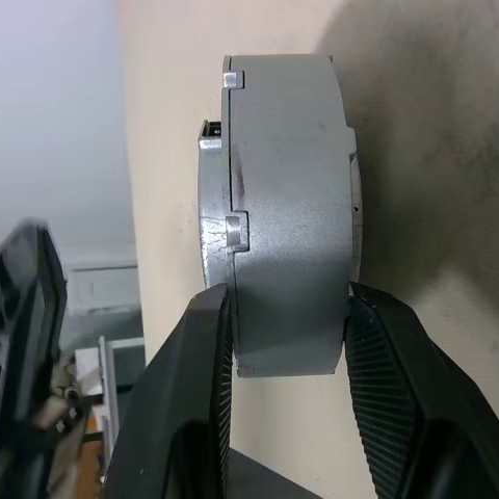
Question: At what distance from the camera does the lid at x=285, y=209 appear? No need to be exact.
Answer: approximately 8cm

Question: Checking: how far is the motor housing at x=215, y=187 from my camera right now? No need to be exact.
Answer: approximately 9cm

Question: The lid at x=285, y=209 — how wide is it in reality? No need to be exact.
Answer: approximately 3cm

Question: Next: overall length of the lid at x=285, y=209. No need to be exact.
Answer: approximately 8cm

